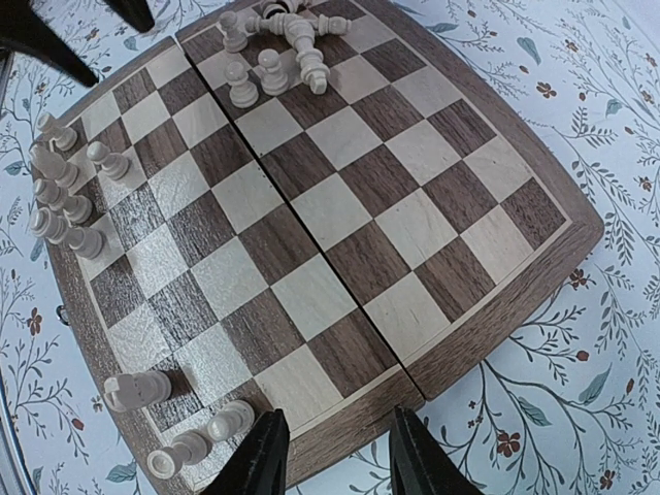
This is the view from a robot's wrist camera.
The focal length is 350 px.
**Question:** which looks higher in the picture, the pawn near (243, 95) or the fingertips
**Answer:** the pawn near (243, 95)

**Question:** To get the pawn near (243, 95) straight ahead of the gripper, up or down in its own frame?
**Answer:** up

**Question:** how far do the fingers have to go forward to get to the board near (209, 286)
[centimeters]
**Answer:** roughly 7.6 centimeters

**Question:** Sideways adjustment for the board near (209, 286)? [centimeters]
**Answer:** 6.0 centimeters left

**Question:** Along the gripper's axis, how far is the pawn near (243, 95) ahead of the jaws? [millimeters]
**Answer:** roughly 136 millimeters

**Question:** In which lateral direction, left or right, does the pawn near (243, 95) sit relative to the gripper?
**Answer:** left

